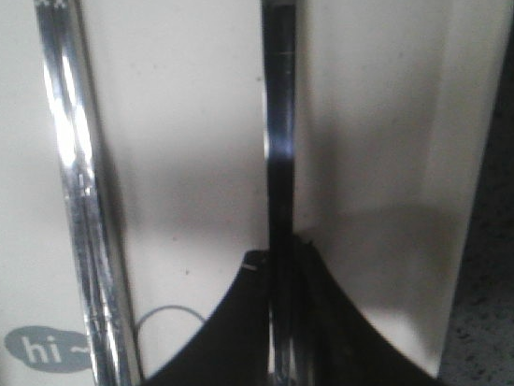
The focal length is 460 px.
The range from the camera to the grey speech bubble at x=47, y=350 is 15 cm.
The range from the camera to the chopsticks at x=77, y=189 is 13 cm.
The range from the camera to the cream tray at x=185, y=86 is 11 cm.
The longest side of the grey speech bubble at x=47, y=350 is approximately 3 cm.
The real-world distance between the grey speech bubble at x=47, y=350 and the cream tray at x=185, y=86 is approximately 10 cm.
